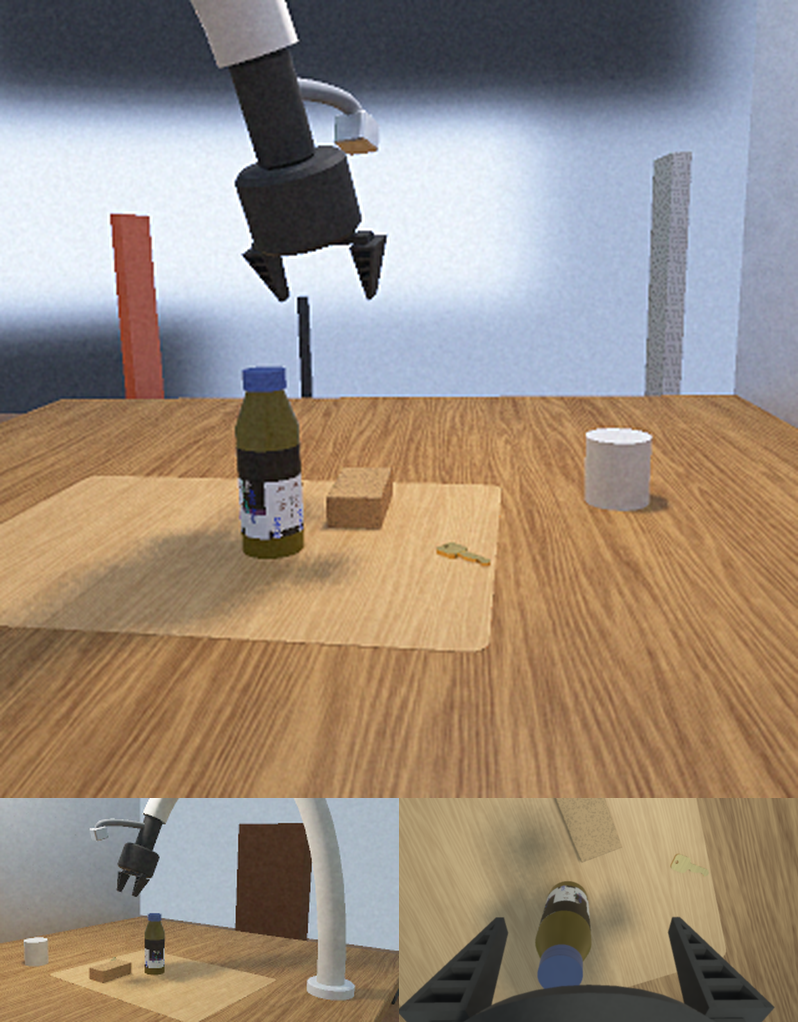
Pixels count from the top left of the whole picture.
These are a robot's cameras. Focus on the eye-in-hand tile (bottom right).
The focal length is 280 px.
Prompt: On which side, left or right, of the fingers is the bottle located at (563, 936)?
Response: Left, judging by the image.

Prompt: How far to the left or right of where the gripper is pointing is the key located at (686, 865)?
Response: 105 millimeters to the right, approximately.

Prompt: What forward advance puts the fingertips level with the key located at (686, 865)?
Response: 157 millimeters forward.

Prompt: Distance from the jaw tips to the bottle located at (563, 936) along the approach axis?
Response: 47 millimeters in the pointing direction.

